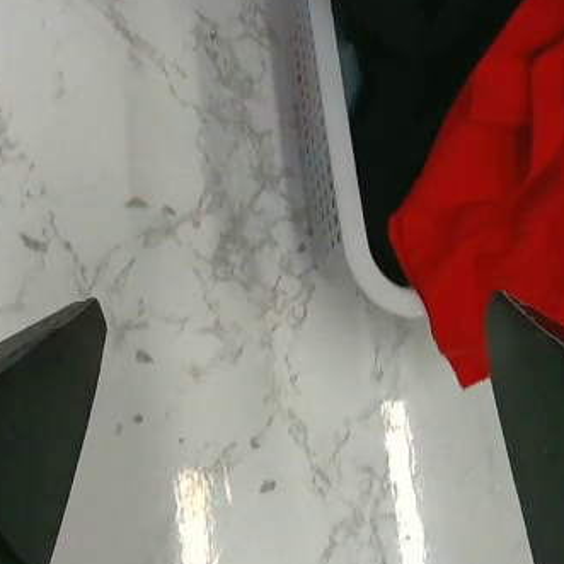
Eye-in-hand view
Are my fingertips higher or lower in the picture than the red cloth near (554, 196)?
The fingertips are lower in the picture.
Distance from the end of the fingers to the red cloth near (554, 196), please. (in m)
0.232 metres in a straight line.
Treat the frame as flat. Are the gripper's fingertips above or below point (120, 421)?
In the frame, the gripper's fingertips are above point (120, 421).
